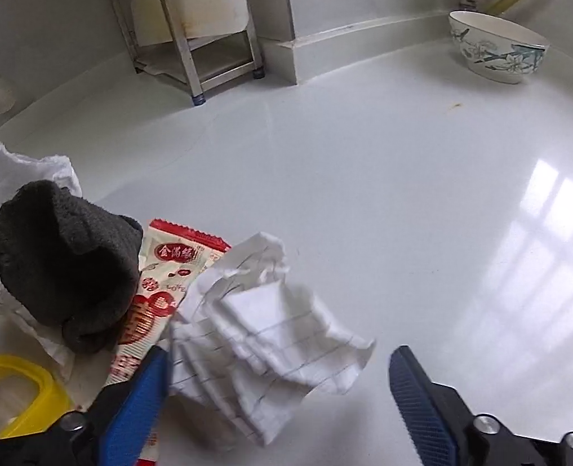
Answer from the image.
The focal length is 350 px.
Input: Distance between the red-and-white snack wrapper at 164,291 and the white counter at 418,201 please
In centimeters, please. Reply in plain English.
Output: The vector from the red-and-white snack wrapper at 164,291 to the white counter at 418,201 has a length of 14.6 centimeters.
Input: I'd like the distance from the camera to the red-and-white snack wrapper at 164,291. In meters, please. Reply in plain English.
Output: The estimated depth of the red-and-white snack wrapper at 164,291 from the camera is 0.130 meters.
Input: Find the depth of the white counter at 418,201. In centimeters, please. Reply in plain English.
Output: The white counter at 418,201 lies at roughly 19.1 centimeters from the camera.
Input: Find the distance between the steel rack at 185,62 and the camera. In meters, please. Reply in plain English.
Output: Along the camera's viewing axis, the steel rack at 185,62 is 0.277 meters out.
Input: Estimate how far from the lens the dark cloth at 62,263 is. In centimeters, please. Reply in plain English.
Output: In camera coordinates, the dark cloth at 62,263 has a depth of 10.5 centimeters.
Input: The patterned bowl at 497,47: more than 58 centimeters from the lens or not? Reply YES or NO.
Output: NO
